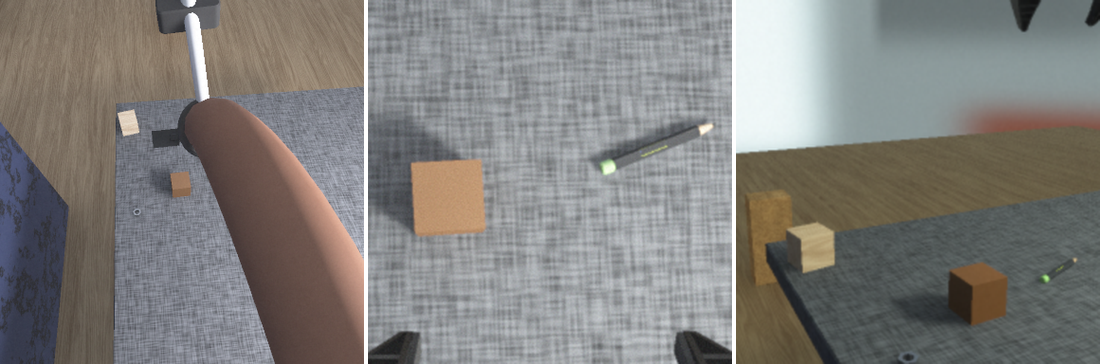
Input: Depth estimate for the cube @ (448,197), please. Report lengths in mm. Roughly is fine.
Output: ~403 millimeters.
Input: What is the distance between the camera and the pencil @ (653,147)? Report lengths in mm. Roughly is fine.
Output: ~462 millimeters.
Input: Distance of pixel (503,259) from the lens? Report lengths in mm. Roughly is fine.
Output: ~445 millimeters.
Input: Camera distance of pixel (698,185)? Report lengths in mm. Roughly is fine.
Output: ~472 millimeters.
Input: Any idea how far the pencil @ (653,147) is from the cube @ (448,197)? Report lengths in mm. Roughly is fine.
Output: ~148 millimeters.
